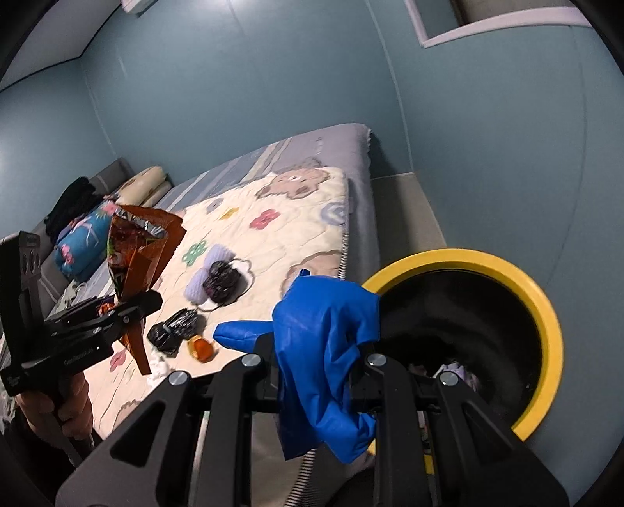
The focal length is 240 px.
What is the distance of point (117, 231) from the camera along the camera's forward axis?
13.7 centimetres

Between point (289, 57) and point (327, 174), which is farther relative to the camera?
point (289, 57)

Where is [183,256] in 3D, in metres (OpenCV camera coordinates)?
(-0.379, 0.010, 0.630)

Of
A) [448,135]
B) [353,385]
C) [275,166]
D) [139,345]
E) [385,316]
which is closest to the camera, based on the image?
[353,385]

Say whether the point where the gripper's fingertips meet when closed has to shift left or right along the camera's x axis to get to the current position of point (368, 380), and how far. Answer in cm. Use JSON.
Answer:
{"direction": "right", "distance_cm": 1.9}

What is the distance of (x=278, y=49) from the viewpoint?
1157 mm

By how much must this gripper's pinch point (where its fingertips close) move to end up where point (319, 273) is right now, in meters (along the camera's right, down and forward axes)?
(0.009, -0.003, 0.263)

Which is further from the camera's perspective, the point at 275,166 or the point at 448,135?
the point at 275,166

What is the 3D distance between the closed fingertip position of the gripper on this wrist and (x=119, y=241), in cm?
15.6

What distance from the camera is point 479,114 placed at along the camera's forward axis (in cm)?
38.2

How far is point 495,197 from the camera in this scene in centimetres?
42.8

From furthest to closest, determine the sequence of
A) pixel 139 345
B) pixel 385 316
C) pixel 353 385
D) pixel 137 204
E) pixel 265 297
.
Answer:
pixel 137 204
pixel 265 297
pixel 385 316
pixel 139 345
pixel 353 385

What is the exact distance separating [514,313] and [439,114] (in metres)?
0.750

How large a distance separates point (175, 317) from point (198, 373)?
13.3 centimetres

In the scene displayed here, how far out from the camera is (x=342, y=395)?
0.077 m

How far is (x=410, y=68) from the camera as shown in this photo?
782mm

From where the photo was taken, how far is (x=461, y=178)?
647 millimetres

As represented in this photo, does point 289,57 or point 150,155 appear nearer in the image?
point 289,57

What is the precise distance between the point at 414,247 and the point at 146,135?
94.53 inches

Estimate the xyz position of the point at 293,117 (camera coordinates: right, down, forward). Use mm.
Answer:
(-135, -958, 1502)

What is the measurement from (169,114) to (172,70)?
1.312 feet

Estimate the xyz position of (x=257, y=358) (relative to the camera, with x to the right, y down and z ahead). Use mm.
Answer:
(-20, 38, 79)

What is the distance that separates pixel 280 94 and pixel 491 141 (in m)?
1.469

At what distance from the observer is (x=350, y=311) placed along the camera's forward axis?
0.095 m

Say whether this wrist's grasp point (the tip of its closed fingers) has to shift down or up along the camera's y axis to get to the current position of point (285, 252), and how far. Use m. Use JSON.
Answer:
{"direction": "up", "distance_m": 0.037}

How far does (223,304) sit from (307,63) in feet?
5.146

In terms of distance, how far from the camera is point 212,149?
173.1 centimetres
